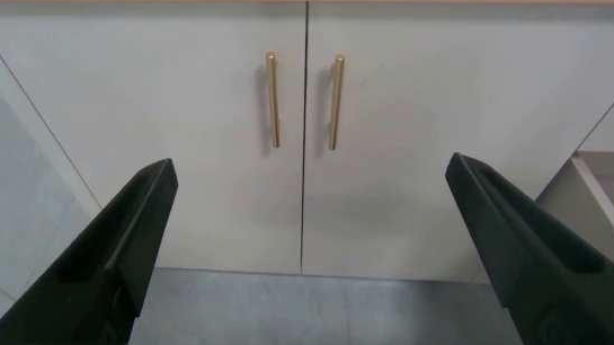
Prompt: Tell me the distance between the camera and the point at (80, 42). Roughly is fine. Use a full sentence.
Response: From the lens, the point at (80, 42) is about 416 mm away.

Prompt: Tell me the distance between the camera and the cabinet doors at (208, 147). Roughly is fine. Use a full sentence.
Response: From the lens, the cabinet doors at (208, 147) are about 545 mm away.

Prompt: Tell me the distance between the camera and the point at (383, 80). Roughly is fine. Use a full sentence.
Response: From the lens, the point at (383, 80) is about 460 mm away.

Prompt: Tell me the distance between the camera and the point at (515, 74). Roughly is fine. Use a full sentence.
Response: From the lens, the point at (515, 74) is about 456 mm away.

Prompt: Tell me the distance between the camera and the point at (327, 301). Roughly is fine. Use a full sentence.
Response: From the lens, the point at (327, 301) is about 928 mm away.

